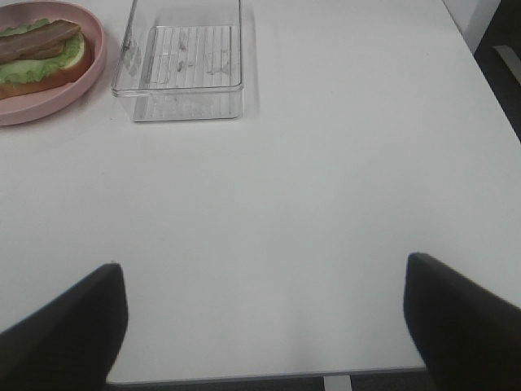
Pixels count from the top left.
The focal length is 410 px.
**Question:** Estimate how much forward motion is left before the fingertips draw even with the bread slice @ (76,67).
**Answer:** Something like 15.4 inches.

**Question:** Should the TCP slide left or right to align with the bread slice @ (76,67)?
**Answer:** Pretty sure it's left.

